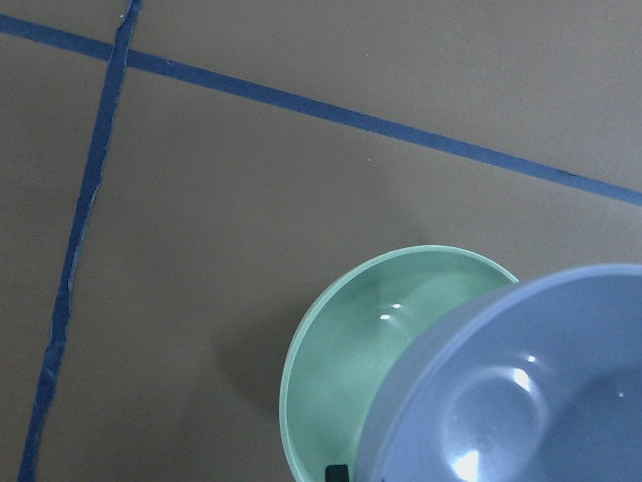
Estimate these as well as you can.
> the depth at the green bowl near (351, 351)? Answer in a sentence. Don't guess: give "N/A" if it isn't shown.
The scene depth at the green bowl near (351, 351) is 270 mm.
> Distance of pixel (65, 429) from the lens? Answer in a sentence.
Measured from the camera, pixel (65, 429) is 252 mm away.
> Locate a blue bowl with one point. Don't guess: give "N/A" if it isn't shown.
(542, 382)
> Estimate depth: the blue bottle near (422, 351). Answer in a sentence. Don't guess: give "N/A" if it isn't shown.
N/A
